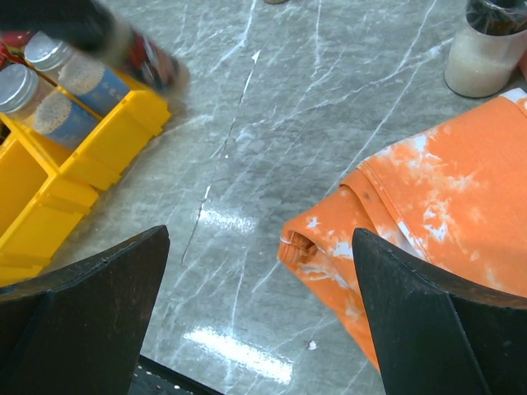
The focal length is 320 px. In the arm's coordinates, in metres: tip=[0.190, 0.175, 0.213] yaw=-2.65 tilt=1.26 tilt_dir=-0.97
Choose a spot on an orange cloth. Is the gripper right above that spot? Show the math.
Orange cloth: at (443, 192)
Where the gripper would land: (328, 281)
Gap right in the picture ≈ 0.112 m
Gap up in the picture ≈ 0.073 m
Picture right, in the arm's axes = (cos(yaw), sin(yaw)) = (cos(-2.65), sin(-2.65)) = (-0.882, -0.472)
Picture up, in the arm's axes = (-sin(yaw), cos(yaw)) = (0.472, -0.882)
Move = gap right × picture right + gap up × picture up = 0.112 × (-0.882, -0.472) + 0.073 × (0.472, -0.882) = (-0.064, -0.117) m
New position = tip + move = (0.190, 0.175) + (-0.064, -0.117) = (0.126, 0.058) m
Length of the move = √((-0.064)² + (-0.117)²) = 0.133 m
Lined up (within 0.02 m)? 0.133 ≥ 0.02, so no
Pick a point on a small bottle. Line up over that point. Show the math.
Small bottle: at (30, 99)
Where the gripper would land: (328, 281)
Gap right in the picture ≈ -0.301 m
Gap up in the picture ≈ 0.193 m
Picture right, in the arm's axes = (cos(yaw), sin(yaw)) = (cos(-2.65), sin(-2.65)) = (-0.882, -0.472)
Picture up, in the arm's axes = (-sin(yaw), cos(yaw)) = (0.472, -0.882)
Move = gap right × picture right + gap up × picture up = -0.301 × (-0.882, -0.472) + 0.193 × (0.472, -0.882) = (0.357, -0.028) m
New position = tip + move = (0.190, 0.175) + (0.357, -0.028) = (0.547, 0.147) m
Length of the move = √(0.357² + (-0.028)²) = 0.358 m
Lined up before the move (within 0.02 m)? 0.358 ≥ 0.02, so no
